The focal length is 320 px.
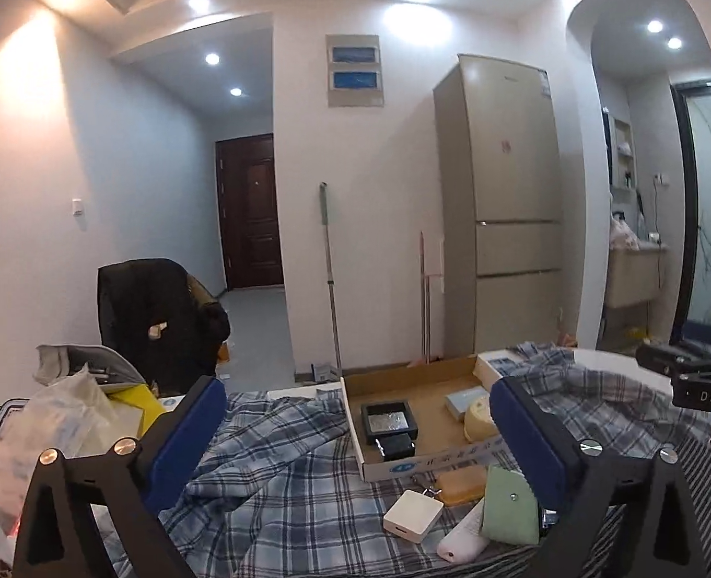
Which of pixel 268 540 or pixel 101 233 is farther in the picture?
pixel 101 233

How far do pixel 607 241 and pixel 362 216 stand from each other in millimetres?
1516

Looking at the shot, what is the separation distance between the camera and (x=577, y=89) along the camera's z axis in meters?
1.249

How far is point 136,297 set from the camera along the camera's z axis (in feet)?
3.951

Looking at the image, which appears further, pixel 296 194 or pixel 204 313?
pixel 296 194

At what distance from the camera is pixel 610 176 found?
1.822m

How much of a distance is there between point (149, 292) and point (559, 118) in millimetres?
2429

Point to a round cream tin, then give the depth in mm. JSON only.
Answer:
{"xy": [480, 419], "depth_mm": 356}

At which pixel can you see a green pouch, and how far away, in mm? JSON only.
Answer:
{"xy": [508, 507], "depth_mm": 226}

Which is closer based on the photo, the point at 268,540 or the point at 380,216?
the point at 268,540

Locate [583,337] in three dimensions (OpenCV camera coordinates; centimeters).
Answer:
(142.8, 31.1, 162.7)

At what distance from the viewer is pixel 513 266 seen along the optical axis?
1393mm

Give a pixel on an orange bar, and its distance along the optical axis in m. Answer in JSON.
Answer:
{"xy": [460, 479], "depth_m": 0.297}

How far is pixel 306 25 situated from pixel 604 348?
9.838 feet

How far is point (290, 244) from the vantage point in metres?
1.761

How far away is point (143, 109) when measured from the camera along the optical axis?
1984 mm

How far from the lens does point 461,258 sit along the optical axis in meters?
1.582

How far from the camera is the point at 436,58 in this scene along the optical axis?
5.139 feet

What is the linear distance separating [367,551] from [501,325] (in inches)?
55.97

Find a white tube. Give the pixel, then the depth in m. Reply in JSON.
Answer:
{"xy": [463, 532], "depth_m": 0.226}

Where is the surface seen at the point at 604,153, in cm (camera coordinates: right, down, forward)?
(147.7, -79.9, 135.5)

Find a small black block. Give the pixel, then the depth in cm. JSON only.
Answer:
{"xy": [397, 447], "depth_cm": 34.8}

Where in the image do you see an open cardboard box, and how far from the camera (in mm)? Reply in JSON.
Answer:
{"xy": [432, 459], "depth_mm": 328}
